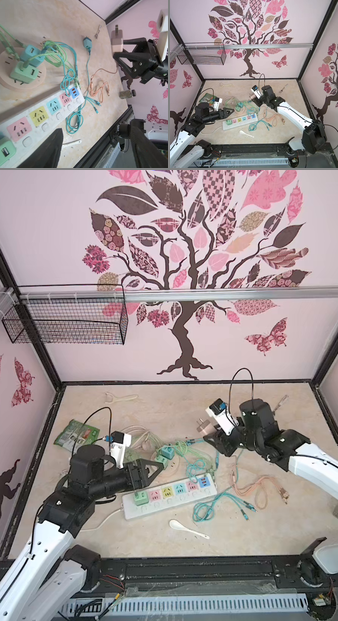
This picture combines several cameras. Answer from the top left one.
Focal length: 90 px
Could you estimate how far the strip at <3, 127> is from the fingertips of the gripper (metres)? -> The strip at <3, 127> lies roughly 0.199 metres from the fingertips.
